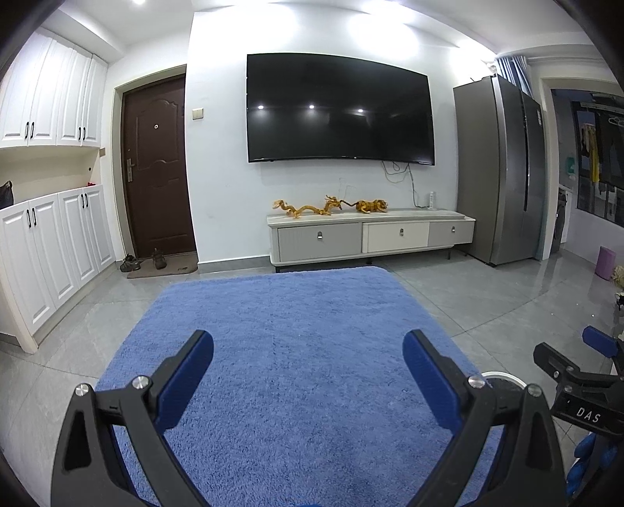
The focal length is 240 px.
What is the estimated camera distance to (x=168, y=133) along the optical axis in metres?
1.841

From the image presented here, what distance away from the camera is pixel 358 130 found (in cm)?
158.9

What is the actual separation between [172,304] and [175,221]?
2.053 meters

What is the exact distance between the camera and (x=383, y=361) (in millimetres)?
313

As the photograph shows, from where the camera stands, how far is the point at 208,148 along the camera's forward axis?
1.501 m

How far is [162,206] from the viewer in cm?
208.1

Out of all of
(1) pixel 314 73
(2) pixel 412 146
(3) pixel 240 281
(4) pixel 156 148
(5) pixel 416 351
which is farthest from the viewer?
(4) pixel 156 148

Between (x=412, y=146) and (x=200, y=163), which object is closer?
(x=200, y=163)

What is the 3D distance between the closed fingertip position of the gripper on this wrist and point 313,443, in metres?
0.172

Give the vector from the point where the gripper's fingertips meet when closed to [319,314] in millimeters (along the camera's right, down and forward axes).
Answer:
(21, 60, 307)

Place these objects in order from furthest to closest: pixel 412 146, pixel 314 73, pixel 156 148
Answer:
pixel 156 148, pixel 412 146, pixel 314 73

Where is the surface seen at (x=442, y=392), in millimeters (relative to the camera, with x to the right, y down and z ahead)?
(48, 46, 67)

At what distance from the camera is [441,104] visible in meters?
1.665

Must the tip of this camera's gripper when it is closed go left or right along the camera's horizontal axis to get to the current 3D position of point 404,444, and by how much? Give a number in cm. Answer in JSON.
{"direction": "right", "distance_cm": 10.3}

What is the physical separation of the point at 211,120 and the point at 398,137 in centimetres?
146.2

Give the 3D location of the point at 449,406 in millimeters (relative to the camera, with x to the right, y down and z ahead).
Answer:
(48, 49, 61)

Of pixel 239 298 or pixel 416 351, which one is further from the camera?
pixel 239 298

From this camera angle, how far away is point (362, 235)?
65.49 inches

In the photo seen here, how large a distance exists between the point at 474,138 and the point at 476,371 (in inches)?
89.42

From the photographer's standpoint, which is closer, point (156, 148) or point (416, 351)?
point (416, 351)

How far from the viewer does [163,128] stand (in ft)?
5.924

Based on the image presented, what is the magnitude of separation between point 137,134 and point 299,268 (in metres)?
2.207

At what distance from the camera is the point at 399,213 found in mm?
1762

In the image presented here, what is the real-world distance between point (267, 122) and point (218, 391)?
165.8 cm

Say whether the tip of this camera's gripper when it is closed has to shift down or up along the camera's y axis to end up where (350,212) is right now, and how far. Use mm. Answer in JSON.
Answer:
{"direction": "up", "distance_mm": 410}

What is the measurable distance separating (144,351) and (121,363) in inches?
2.10

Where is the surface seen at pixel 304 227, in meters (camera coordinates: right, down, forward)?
(-0.029, -0.232, 1.550)
